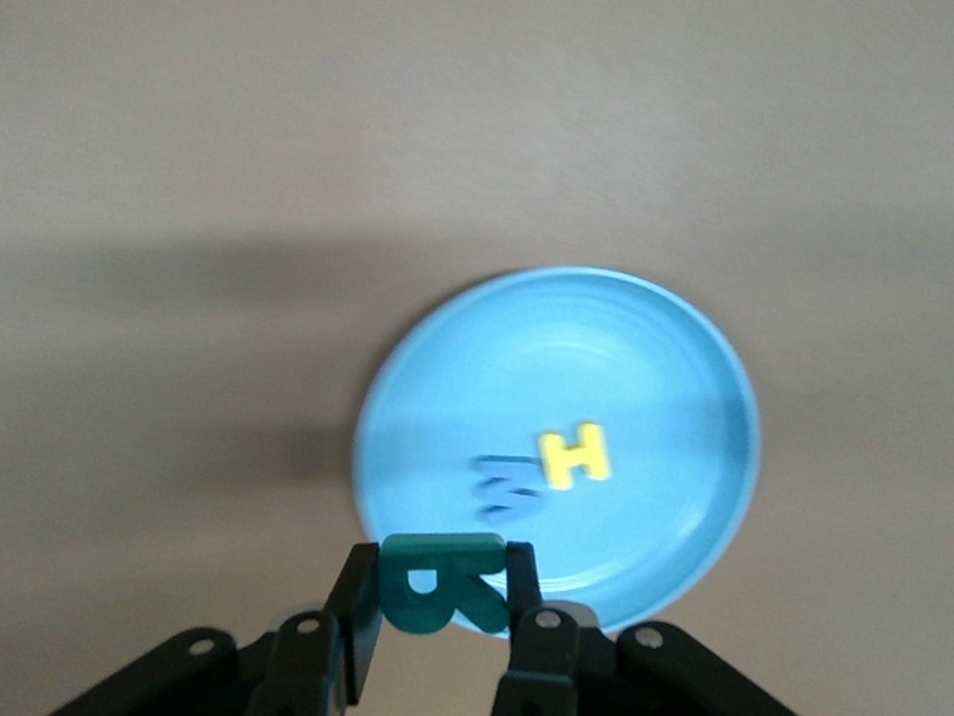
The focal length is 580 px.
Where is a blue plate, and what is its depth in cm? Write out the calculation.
Pixel: (568, 410)
Edges: (386, 361), (748, 503)
Apparent size = √((748 - 386)² + (503 - 361)²) = 389 px
Physical size ≈ 19.8 cm
Distance from the camera = focal length × physical size / apparent size = 580 × 19.8 / 389 = 29.5 cm
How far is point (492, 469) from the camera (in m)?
0.296
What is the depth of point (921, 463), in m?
0.329
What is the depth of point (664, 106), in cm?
26.8
